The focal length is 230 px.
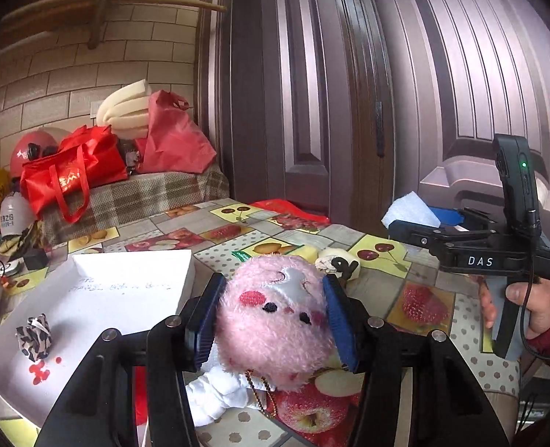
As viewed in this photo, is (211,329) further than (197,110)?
No

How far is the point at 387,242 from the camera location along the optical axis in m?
0.411

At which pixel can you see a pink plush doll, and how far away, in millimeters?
[276,330], 84 millimeters

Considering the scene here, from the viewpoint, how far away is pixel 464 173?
1.486 feet

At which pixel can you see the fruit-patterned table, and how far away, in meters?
(426, 308), 0.227 meters

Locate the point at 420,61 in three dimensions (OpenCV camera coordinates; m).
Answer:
(0.430, -0.480, 0.433)

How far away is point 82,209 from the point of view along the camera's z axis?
0.501 metres

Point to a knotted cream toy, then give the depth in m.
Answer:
(338, 266), 0.284 m

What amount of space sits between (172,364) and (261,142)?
986mm

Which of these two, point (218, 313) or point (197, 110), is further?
point (197, 110)

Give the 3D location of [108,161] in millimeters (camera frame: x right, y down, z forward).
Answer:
(-546, -204, 573)

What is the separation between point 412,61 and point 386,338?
2.449ft

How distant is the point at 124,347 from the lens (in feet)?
0.201

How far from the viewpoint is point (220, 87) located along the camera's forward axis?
0.828m

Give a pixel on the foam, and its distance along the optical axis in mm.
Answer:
(410, 209), 197 mm

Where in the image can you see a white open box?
[129,274]

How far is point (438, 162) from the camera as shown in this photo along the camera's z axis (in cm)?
50.6

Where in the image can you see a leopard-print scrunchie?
(33, 337)

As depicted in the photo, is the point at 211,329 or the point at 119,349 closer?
the point at 119,349

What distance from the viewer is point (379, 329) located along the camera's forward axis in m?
0.070

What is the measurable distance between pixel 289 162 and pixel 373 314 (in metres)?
0.765

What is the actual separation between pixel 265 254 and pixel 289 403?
0.280m

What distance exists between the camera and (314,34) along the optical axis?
638 mm
